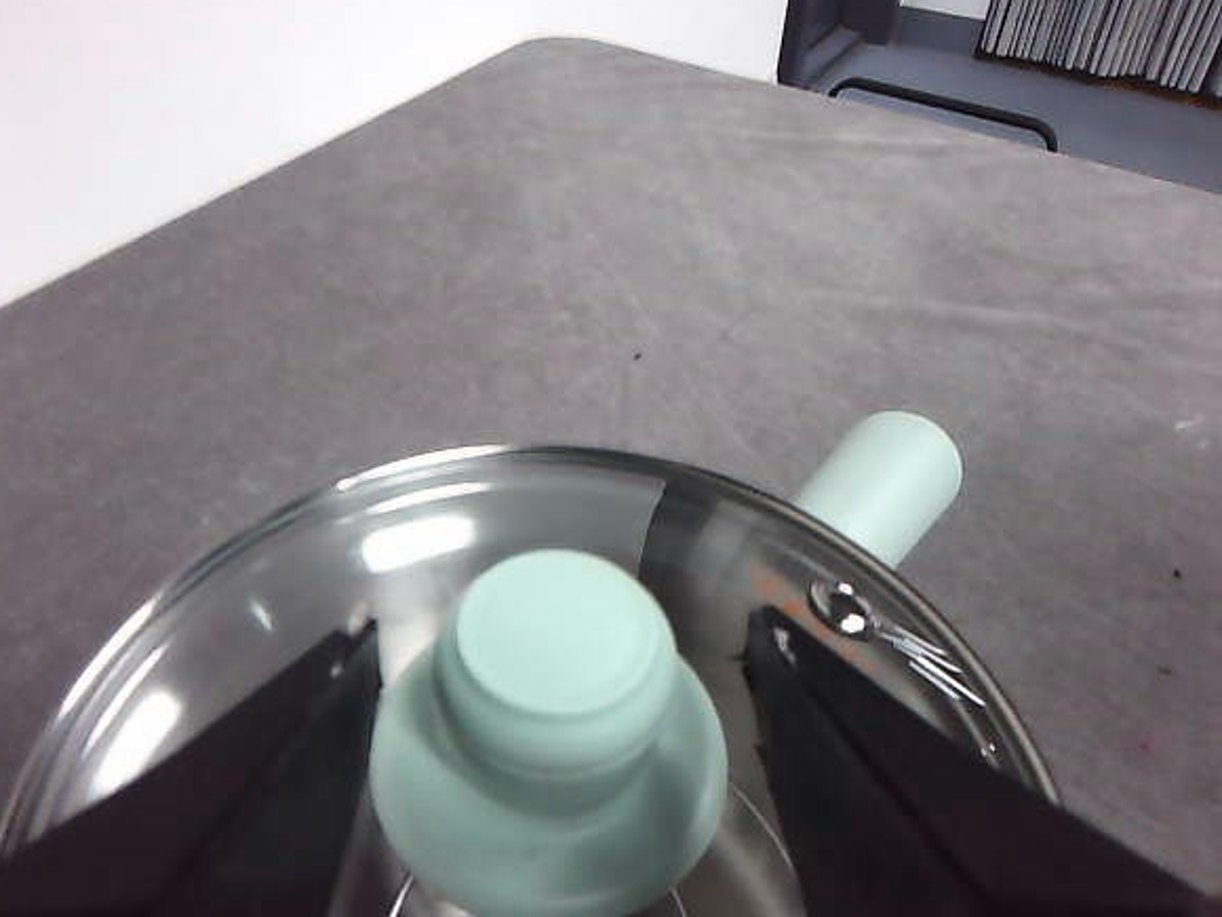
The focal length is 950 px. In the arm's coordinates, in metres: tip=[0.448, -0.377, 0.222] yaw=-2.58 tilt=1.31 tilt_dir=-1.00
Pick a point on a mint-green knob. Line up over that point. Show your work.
Mint-green knob: at (553, 667)
Where the gripper would land: (571, 641)
Error right in the picture ≈ -0.002 m
Error up in the picture ≈ -0.006 m
Picture right, in the arm's axes = (cos(yaw), sin(yaw)) = (cos(-2.58), sin(-2.58)) = (-0.846, -0.533)
Picture up, in the arm's axes = (-sin(yaw), cos(yaw)) = (0.533, -0.846)
Move = error right × picture right + error up × picture up = -0.002 × (-0.846, -0.533) + (-0.006) × (0.533, -0.846) = (-0.002, 0.006) m
New position = tip + move = (0.448, -0.377) + (-0.002, 0.006) = (0.446, -0.371) m
Distance to move = √((-0.002)² + 0.006²) = 0.006 m
Lined up already (within 0.02 m)? 0.006 < 0.02, so yes
